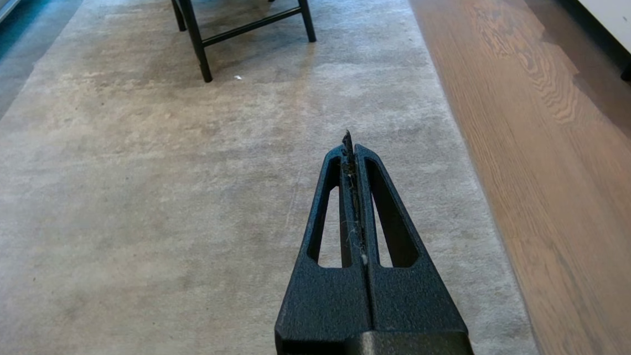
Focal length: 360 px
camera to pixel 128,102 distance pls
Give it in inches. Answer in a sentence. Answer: The depth of pixel 128,102 is 46.0 inches.
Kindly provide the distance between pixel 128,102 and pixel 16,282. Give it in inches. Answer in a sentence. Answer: A straight line from pixel 128,102 to pixel 16,282 would be 23.6 inches long.
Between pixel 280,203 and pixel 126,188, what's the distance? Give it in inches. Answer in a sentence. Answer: Going straight from pixel 280,203 to pixel 126,188 covers 16.9 inches.
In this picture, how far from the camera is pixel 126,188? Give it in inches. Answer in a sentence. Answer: The range from the camera to pixel 126,188 is 37.7 inches.
